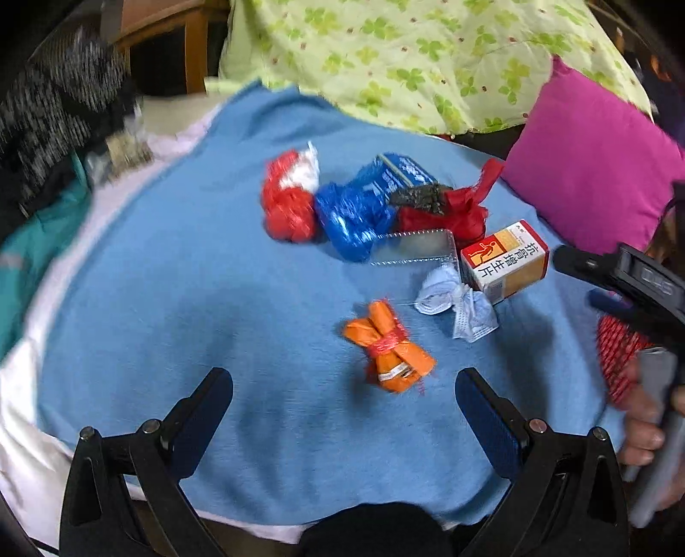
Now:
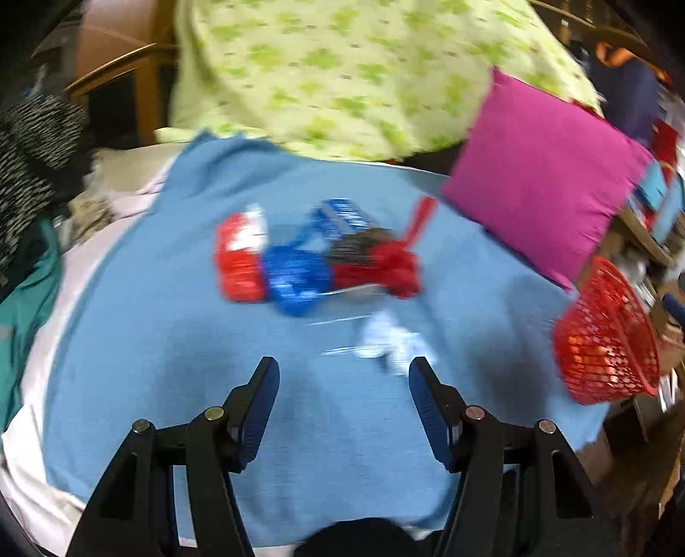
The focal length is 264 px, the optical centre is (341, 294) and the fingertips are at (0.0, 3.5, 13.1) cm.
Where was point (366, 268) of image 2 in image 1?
[432, 214]
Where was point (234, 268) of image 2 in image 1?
[286, 204]
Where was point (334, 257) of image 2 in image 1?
[396, 204]
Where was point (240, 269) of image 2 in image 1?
[293, 205]
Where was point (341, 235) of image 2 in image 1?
[402, 187]
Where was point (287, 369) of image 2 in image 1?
[336, 316]
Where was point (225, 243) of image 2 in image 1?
[277, 180]
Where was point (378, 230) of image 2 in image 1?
[441, 185]
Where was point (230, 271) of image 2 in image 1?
[281, 207]
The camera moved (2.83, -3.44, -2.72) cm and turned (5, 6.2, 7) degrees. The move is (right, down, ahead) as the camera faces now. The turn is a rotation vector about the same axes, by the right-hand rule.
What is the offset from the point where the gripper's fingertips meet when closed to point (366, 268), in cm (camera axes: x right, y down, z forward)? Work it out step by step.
Same point in image 1: (432, 214)
Lens distortion: too large to triangulate
Depth ≈ 27.0 cm
Right of the camera = (x − centre x) × depth ÷ focal length = (366 − 341) × 27.0 ÷ 264 = 2.6 cm
Down from the camera = (y − centre y) × depth ÷ focal length = (268 − 294) × 27.0 ÷ 264 = -2.7 cm
From the fingertips = (right, down, depth) − fingertips = (2.6, -2.7, 27.0) − (0.0, 3.5, 13.1) = (2.6, -6.2, 13.9) cm
Would closing now pinch that exact spot? no
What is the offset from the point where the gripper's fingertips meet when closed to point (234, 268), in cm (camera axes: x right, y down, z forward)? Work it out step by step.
Same point in image 1: (286, 204)
Lens distortion: too large to triangulate
Depth ≈ 29.8 cm
Right of the camera ≈ -13.0 cm
Down from the camera ≈ -3.0 cm
From the fingertips = (right, down, depth) − fingertips = (-13.0, -3.0, 29.8) − (0.0, 3.5, 13.1) = (-13.0, -6.5, 16.7) cm
Would closing now pinch that exact spot? no
